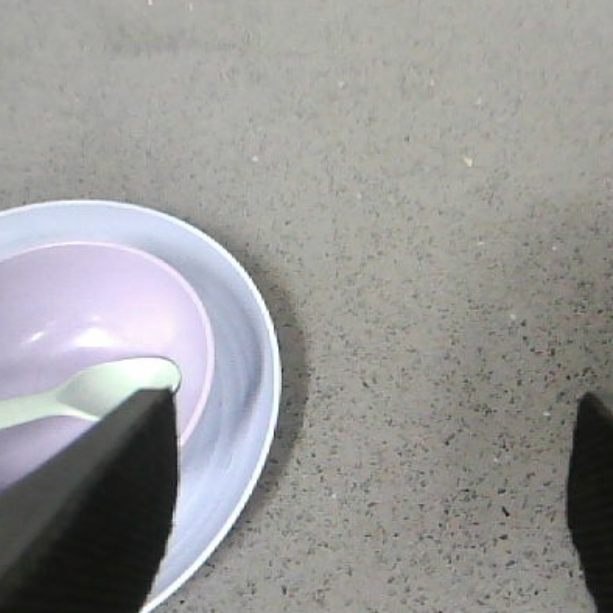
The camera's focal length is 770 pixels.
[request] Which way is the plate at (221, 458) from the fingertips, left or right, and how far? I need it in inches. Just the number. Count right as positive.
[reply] -2.7
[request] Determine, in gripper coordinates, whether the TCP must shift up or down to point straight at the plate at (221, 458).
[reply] down
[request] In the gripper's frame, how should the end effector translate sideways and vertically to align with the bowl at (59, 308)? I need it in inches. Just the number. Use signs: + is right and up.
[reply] -6.0, -3.4
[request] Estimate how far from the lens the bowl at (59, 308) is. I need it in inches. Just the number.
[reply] 14.7
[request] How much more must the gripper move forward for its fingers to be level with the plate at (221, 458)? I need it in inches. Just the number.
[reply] 7.6
